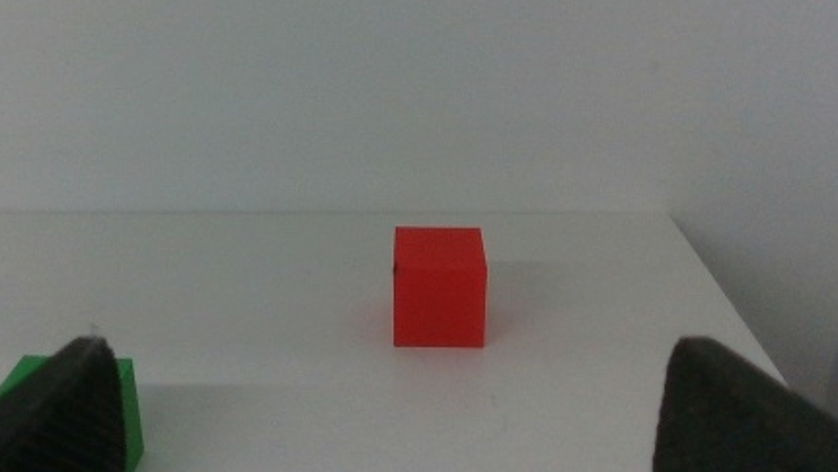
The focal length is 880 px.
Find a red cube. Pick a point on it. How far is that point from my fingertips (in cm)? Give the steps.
Where the fingertips would meet: pixel (386, 411), depth ≈ 11.9 cm
Red cube: pixel (439, 287), depth ≈ 46.7 cm
Forward = object depth - fingertip depth = 46.7 - 11.9 = 34.8 cm
Right of the fingertips ≈ 5.0 cm
Down from the fingertips ≈ 2.8 cm
Total distance = √(forward² + right² + down²) = √(34.8² + 5.0² + 2.8²) = 35.3 cm
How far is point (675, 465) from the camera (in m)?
0.114
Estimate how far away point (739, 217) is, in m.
0.657
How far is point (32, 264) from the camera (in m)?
0.589
